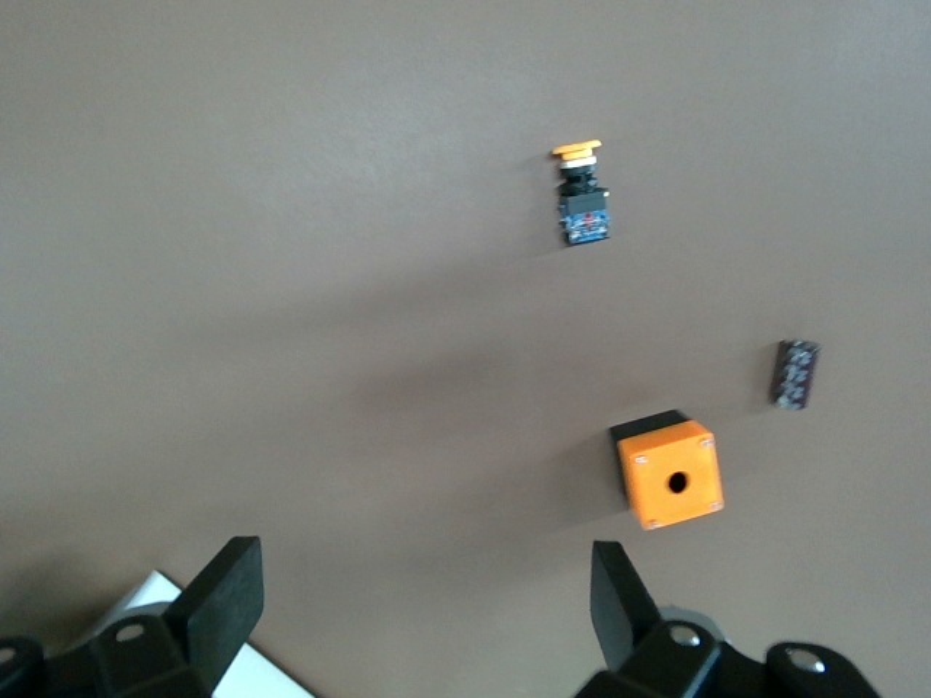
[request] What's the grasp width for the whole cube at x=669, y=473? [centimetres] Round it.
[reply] That'd be about 8 cm.
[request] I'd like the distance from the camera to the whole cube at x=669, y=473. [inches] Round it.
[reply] 19 in.
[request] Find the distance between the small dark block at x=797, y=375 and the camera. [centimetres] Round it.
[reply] Roughly 52 cm.
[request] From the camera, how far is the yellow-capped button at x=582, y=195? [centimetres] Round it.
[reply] It's 46 cm away.
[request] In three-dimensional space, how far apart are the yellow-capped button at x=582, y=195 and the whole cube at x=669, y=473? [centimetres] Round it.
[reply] I'd say 25 cm.
